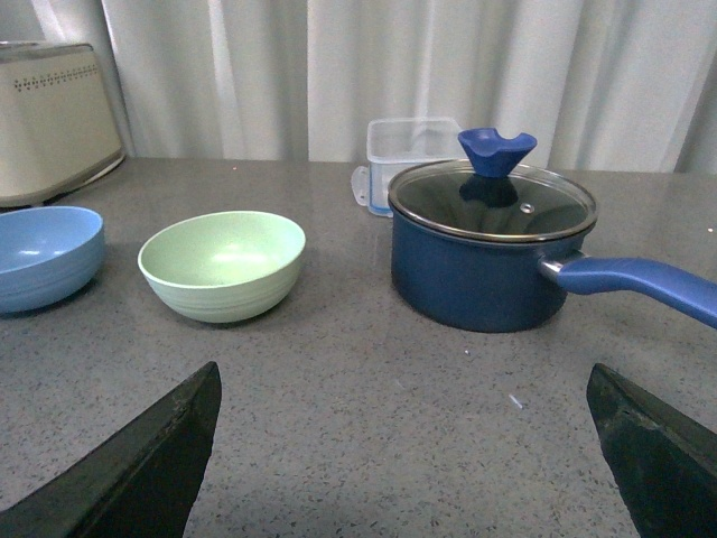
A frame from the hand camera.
Where along the depth axis is the navy pot seen at x=487, y=263, counting from the camera?
1. 2.9in
2. 25.4in
3. 6.0in
4. 12.4in
Answer: 4
At what distance from the camera does the spot at pixel x=123, y=270 appear?
1. 33.7in
2. 17.3in
3. 65.5in
4. 127.1in
Answer: 2
From where this photo was taken, how far away is the spot at pixel x=673, y=161?
1. 27.9in
2. 14.8in
3. 52.5in
Answer: 1
depth from camera for the spot at pixel x=176, y=410
1. 1.1in
2. 3.2in
3. 0.6in
4. 1.8in
Answer: 2
Is the spot at pixel x=663, y=285 further away from the camera than the spot at pixel x=220, y=64?
1. No
2. Yes
Answer: 1
